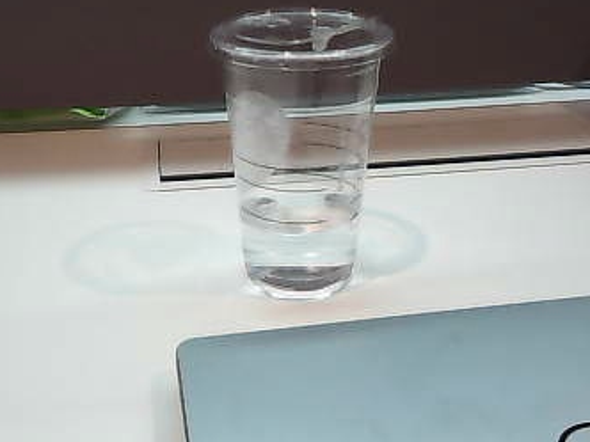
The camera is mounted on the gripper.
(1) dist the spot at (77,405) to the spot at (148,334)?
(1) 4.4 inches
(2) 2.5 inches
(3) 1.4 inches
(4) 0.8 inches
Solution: (2) 2.5 inches
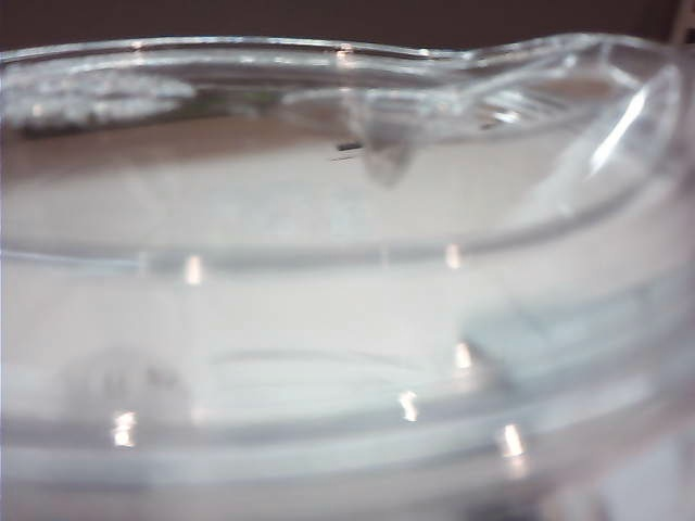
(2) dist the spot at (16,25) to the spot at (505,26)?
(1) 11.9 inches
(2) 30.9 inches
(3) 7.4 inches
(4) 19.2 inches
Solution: (4) 19.2 inches
